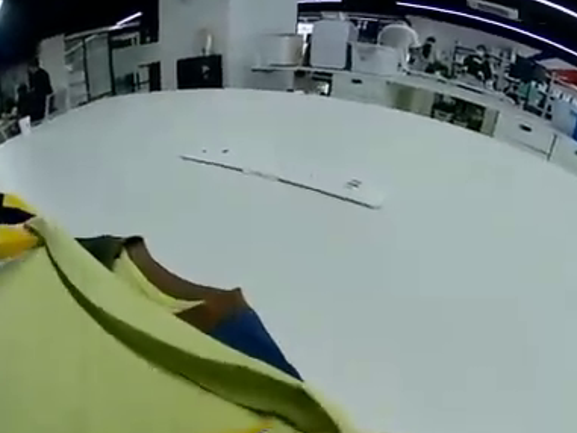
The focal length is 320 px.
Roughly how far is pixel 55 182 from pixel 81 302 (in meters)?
0.373

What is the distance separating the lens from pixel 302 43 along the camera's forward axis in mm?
2384

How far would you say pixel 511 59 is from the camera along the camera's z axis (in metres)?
3.780

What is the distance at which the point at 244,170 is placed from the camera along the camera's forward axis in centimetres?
39.1

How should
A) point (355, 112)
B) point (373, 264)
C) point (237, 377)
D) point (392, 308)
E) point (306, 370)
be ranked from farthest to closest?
1. point (355, 112)
2. point (373, 264)
3. point (392, 308)
4. point (306, 370)
5. point (237, 377)

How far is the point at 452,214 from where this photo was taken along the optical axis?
0.308 metres

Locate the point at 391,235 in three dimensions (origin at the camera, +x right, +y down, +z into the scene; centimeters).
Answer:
(9.0, 1.5, 27.1)

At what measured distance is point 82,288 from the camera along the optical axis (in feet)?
0.603

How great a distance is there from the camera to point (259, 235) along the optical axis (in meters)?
0.270

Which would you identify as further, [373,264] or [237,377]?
[373,264]

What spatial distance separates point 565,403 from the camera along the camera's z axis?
117mm

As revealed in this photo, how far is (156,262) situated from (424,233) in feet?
0.765

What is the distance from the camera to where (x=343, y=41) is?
204.5 cm

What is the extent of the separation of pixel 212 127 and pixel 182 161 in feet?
0.547

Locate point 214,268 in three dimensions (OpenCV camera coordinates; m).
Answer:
(-0.056, 0.038, 0.233)

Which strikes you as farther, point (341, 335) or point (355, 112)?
point (355, 112)

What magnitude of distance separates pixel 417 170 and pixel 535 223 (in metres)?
0.171

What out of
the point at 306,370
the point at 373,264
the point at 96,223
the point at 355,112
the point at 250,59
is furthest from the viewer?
the point at 250,59

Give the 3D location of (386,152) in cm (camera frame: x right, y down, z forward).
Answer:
(14.3, -10.0, 45.6)

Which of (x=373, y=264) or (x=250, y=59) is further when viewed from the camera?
(x=250, y=59)

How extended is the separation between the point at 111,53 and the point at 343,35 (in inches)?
186.39

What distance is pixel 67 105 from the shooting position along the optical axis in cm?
427.5

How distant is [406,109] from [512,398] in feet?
9.060
